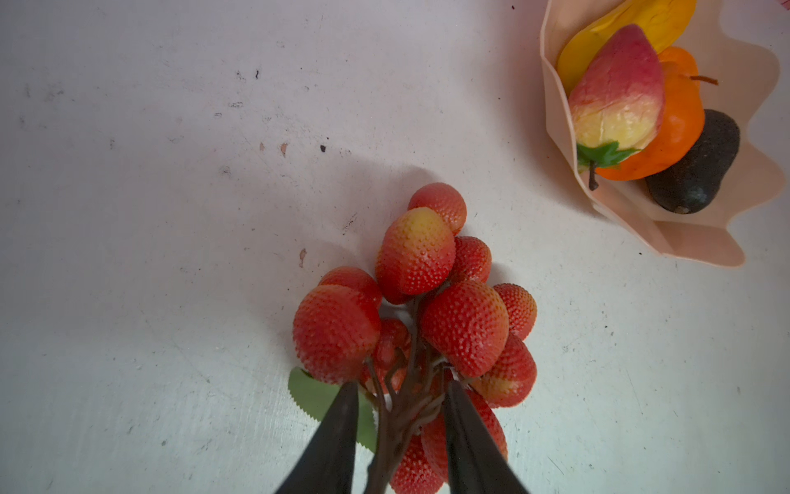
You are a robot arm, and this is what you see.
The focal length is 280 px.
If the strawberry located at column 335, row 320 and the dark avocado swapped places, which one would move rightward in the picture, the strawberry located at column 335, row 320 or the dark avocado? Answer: the strawberry
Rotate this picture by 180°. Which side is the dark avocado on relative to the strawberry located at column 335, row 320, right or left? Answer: left
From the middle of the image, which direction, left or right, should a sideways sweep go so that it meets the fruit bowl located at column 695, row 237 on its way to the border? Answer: right
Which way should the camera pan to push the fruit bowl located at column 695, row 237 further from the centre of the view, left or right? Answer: left
